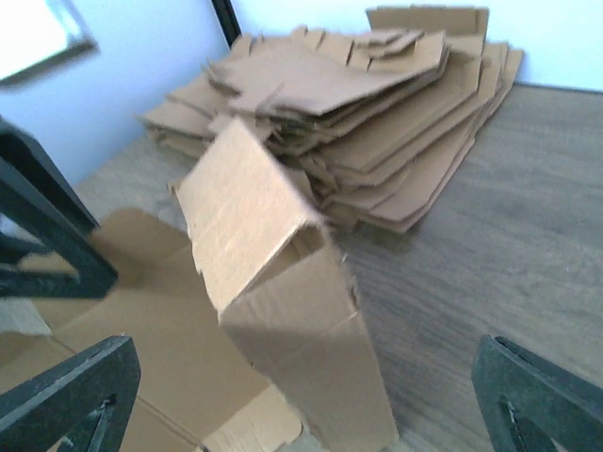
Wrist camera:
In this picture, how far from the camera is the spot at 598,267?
32.1cm
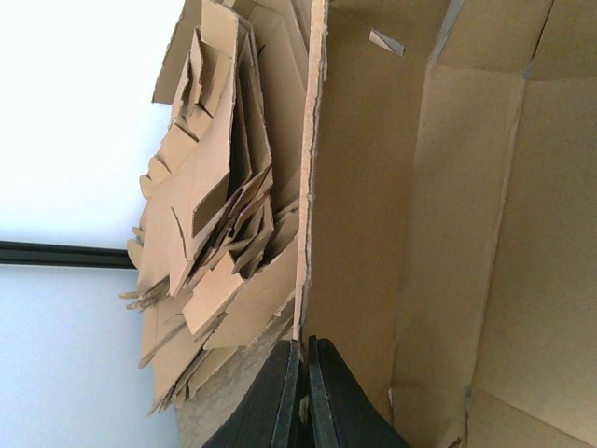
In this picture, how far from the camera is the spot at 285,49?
37.8cm
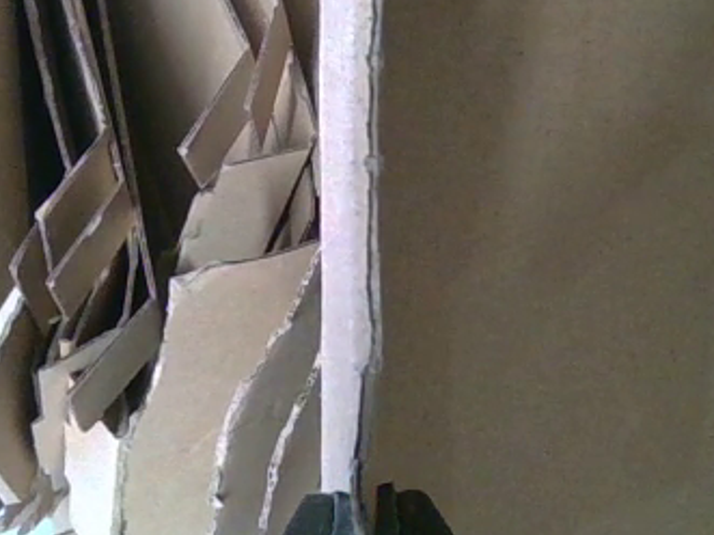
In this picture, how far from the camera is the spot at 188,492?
29.0cm
